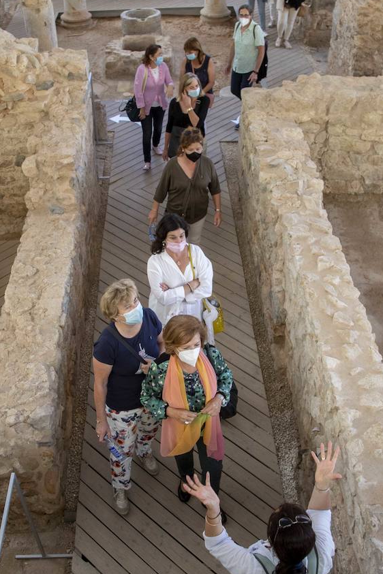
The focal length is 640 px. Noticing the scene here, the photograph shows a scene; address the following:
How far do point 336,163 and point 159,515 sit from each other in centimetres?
391

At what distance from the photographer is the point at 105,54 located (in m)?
10.1

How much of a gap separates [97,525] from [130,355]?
110 cm

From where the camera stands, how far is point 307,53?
395 inches

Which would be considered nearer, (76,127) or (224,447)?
(224,447)

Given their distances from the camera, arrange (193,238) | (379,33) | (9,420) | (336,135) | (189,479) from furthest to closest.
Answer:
(379,33) > (336,135) > (193,238) > (9,420) > (189,479)

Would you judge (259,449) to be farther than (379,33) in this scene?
No

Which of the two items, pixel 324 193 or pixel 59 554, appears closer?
pixel 59 554

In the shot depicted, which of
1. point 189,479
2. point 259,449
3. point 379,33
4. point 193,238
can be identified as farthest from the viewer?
point 379,33

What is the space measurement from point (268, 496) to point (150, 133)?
3960mm

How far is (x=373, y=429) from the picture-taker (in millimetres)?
2933

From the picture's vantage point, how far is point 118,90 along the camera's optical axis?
31.4 ft

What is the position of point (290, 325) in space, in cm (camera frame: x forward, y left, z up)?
(413, -64, -24)

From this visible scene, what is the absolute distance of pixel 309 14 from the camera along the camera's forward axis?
33.2 ft

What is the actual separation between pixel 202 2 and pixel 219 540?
40.5 feet

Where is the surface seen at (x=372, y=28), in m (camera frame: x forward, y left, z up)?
(8.16, -2.29, 3.27)

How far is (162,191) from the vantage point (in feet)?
15.2

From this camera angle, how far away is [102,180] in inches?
255

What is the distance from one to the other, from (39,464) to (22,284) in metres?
1.25

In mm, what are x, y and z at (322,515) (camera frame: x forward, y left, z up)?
(2467, -499, -874)

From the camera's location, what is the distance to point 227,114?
308 inches

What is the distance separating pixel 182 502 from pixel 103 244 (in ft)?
8.59

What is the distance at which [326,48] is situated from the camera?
1038 cm
